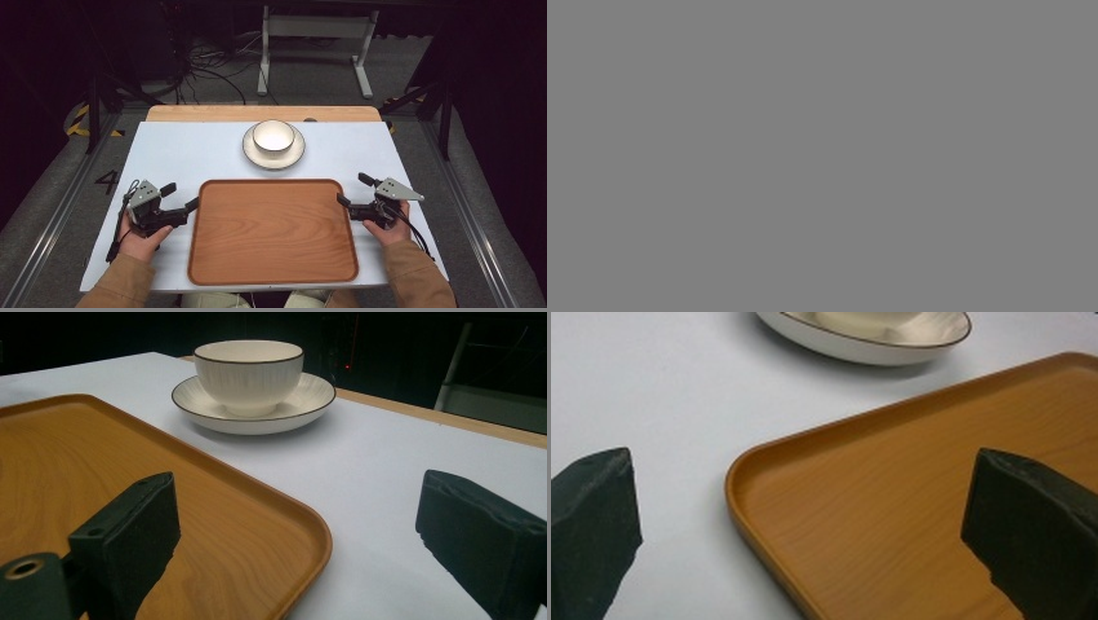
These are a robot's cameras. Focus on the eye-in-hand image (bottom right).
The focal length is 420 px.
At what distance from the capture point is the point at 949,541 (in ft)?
0.630

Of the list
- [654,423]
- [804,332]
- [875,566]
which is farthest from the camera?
[804,332]

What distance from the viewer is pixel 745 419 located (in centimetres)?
23.4

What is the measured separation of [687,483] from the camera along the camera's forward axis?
0.186 metres

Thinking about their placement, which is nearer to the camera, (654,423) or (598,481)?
(598,481)

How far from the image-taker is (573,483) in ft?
0.246

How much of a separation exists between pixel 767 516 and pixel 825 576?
0.118 ft

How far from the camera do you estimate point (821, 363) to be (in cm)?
30.9

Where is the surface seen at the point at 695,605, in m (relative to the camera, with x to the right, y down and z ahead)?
(-0.045, 0.049, 0.141)

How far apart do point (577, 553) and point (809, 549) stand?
0.358 ft

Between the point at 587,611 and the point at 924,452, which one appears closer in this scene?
the point at 587,611

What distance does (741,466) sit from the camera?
7.31 inches

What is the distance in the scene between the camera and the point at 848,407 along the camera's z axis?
0.269 metres

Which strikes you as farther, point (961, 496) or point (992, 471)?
point (961, 496)

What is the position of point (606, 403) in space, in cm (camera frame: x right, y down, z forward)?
(-11.7, -3.4, 21.5)

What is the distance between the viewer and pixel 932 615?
0.160m

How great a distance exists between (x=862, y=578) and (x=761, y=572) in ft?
0.129

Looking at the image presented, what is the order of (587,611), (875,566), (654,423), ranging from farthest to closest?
(654,423) → (875,566) → (587,611)

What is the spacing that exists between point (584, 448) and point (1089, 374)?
1.320 feet

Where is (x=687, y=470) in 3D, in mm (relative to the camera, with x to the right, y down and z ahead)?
(-64, 2, 192)

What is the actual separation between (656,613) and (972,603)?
0.119 m

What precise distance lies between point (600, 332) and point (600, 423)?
10.7 centimetres

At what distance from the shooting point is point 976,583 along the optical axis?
17.7 centimetres
